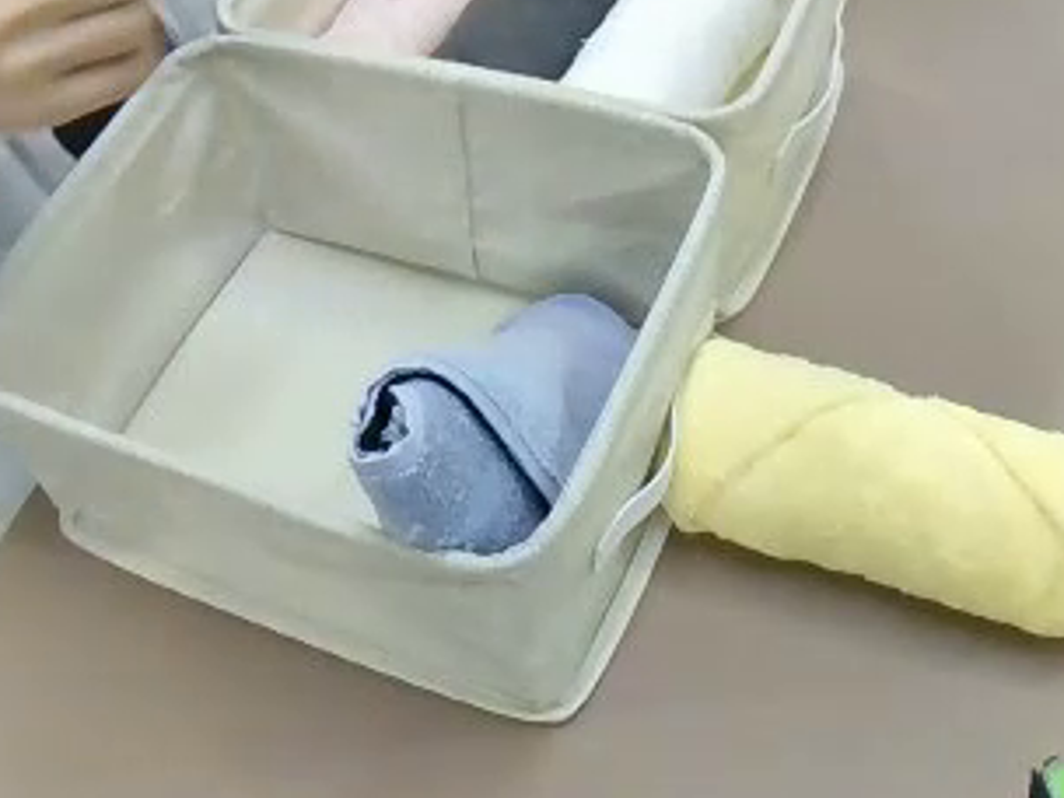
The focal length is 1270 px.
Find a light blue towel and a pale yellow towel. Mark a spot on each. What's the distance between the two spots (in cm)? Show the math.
Light blue towel: at (467, 432), depth ≈ 40.5 cm
Pale yellow towel: at (1041, 533), depth ≈ 47.9 cm
Difference across the image ≈ 22.5 cm
Depth difference = 47.9 - 40.5 = 7.4 cm
Total distance = sqrt(difference across the image^2 + depth difference^2) = sqrt(22.5^2 + 7.4^2) = 23.7 cm
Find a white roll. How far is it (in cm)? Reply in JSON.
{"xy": [684, 29], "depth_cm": 64.1}
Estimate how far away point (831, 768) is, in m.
0.504
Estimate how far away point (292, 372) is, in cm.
63.0
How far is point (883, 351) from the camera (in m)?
0.611
